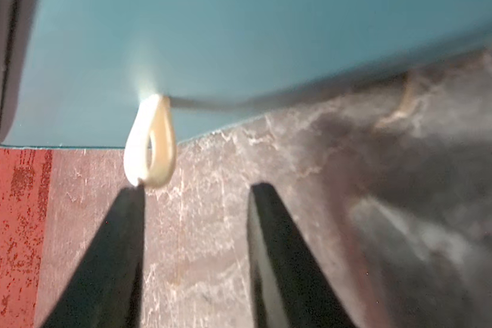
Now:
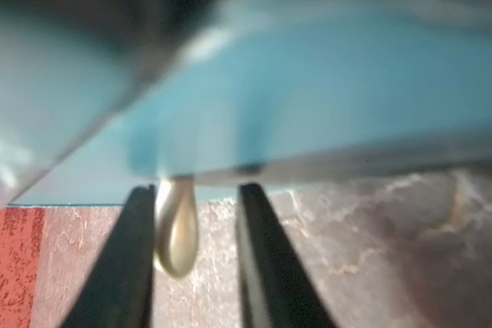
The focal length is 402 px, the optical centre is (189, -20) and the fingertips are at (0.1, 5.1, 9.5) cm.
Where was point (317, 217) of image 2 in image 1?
[287, 130]
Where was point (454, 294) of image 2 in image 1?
[403, 172]
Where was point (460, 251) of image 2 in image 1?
[408, 132]
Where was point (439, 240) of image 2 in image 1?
[391, 126]
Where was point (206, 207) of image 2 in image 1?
[191, 142]
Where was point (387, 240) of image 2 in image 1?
[346, 136]
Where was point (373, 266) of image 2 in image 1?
[333, 163]
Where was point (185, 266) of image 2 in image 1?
[162, 174]
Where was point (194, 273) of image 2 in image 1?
[180, 201]
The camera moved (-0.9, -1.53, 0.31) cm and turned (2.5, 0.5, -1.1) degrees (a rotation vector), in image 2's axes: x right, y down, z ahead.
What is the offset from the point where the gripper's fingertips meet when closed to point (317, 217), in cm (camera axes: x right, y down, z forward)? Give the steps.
Match in image 1: (287, 130)
Lens distortion: small
Without the rotation = (287, 130) rotated by (-2.5, -0.5, 1.1) degrees = (282, 152)
Parallax in y = 152 - 217 = -65 px
Pixels from centre = 152 - (-20) = 172 px
Depth = (focal length * move down - pixels from centre * move ahead) / parallax = (402 * (-1.53) - 172 * 0.31) / (-65) = (-615.06 - 53.32) / (-65) = -668.38 / (-65) = 10.3 cm
Right of the camera ~ 3.3 cm
Down from the camera ~ 5.7 cm
Offset = (right, down, depth) - fingertips = (3.3, 5.7, 10.3) - (0.1, 5.1, 9.5) = (3.2, 0.6, 0.8) cm
Is that point where the fingertips would close? maybe
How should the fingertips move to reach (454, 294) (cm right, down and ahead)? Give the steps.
Match in image 1: (403, 172)
Lens distortion: small
Without the rotation = (403, 172) rotated by (-2.5, -0.5, 1.1) degrees = (399, 197)
Parallax in y = 197 - 294 = -97 px
Pixels from centre = 197 - (-20) = 217 px
Depth = (focal length * move down - pixels from centre * move ahead) / parallax = (402 * (-1.53) - 217 * 0.31) / (-97) = (-615.06 - 67.27) / (-97) = -682.33 / (-97) = 7.0 cm
Right of the camera ~ 4.7 cm
Down from the camera ~ 5.1 cm
Offset = (right, down, depth) - fingertips = (4.7, 5.1, 7.0) - (0.1, 5.1, 9.5) = (4.6, 0.0, -2.5) cm
Is that point where the fingertips would close? maybe
